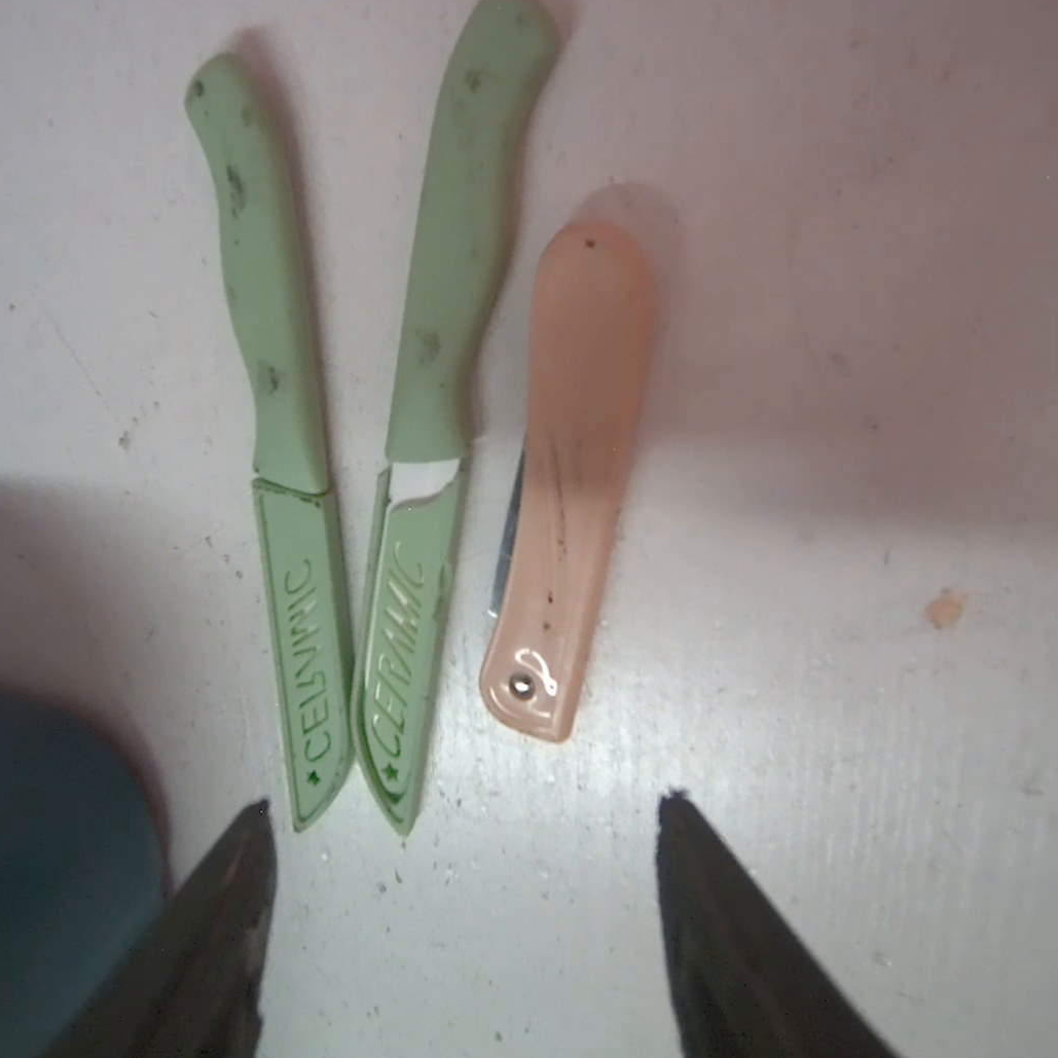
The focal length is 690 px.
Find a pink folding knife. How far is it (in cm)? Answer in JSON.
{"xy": [575, 473], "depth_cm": 14.0}
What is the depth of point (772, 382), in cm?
13.4
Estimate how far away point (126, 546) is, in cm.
19.0
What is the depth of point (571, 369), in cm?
13.7
